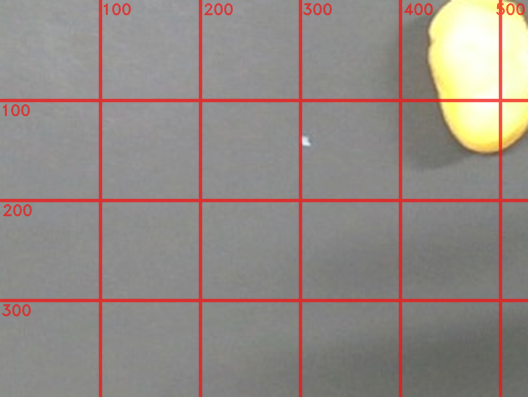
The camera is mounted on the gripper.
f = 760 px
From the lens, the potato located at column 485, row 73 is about 44.7 cm away.
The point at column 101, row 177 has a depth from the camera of 50.6 cm.
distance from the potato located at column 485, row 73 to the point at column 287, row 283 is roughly 18.4 cm
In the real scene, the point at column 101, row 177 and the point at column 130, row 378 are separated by 14.1 cm, point to point.
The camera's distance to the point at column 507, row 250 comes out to 51.0 cm.
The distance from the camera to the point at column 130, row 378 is 52.4 cm.
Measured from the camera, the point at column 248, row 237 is 51.1 cm away.
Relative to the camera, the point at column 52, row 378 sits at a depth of 52.5 cm.
